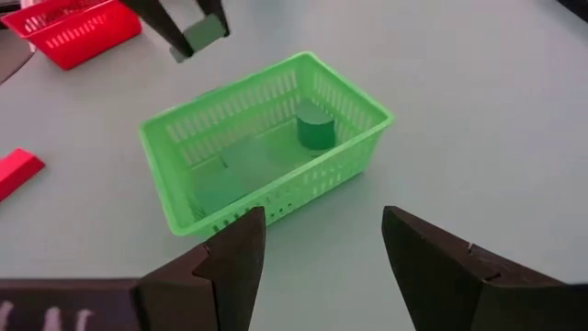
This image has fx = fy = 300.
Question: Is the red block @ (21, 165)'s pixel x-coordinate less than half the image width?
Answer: yes

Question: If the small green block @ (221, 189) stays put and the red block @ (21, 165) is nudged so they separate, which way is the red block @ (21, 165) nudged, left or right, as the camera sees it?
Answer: left

